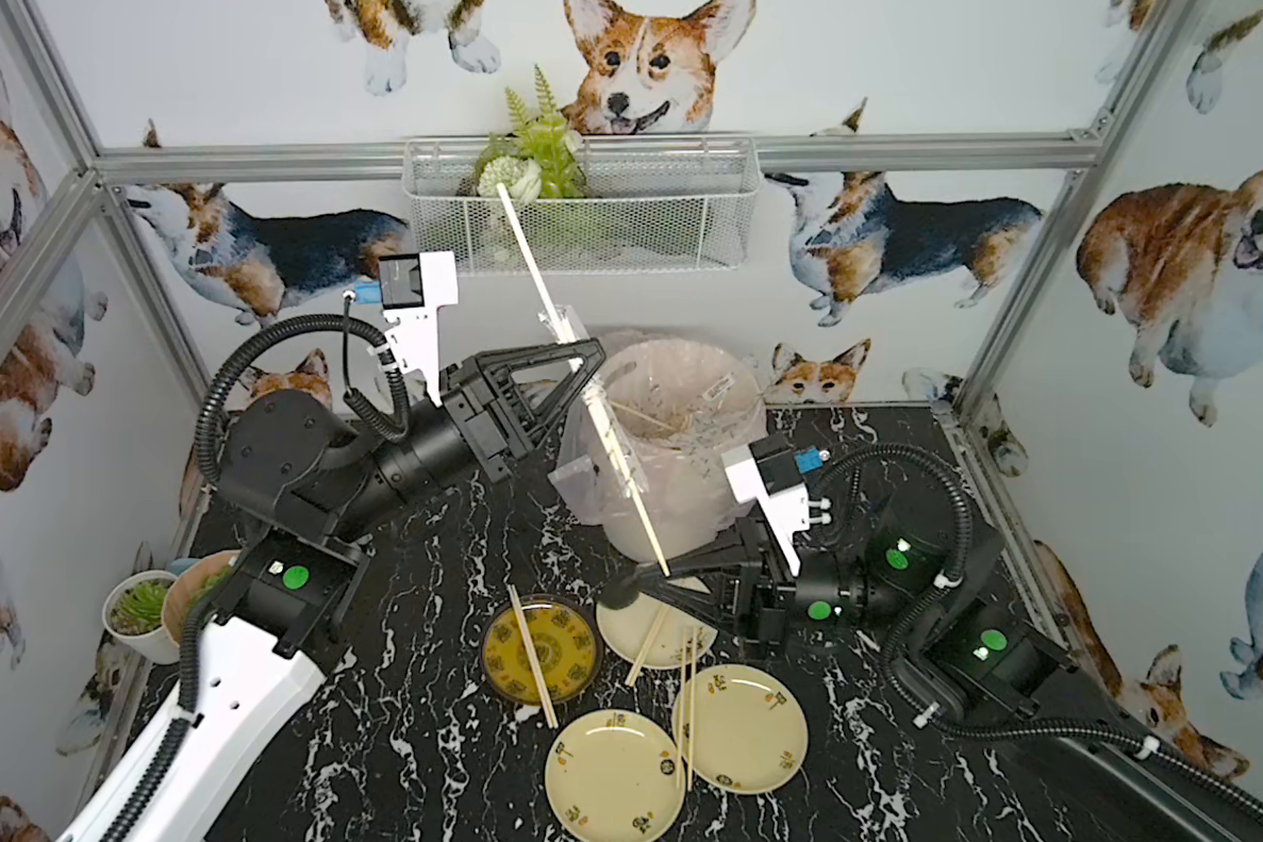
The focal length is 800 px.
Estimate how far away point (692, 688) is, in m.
0.929
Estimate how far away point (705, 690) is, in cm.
93.6
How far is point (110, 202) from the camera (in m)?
0.956
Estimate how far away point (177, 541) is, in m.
1.156
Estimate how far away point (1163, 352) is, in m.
0.899
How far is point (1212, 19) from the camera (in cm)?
81.7
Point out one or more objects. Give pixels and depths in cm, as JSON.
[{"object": "bare wooden chopsticks pair", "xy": [545, 694], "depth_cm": 92.0}, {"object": "dark yellow patterned plate", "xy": [568, 645], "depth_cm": 98.3}, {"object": "artificial fern with flower", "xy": [537, 155], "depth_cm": 84.4}, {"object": "white pot green plant", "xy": [133, 611], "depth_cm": 89.1}]
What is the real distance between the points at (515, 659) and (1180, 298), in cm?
85.1
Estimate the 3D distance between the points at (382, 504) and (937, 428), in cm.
101.8
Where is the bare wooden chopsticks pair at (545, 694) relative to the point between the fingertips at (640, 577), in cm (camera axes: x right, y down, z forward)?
-7.7, 17.6, 33.7
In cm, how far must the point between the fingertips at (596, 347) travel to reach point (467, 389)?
9.7
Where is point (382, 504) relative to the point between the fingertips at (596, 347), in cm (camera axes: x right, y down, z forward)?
-13.4, 10.0, -1.4
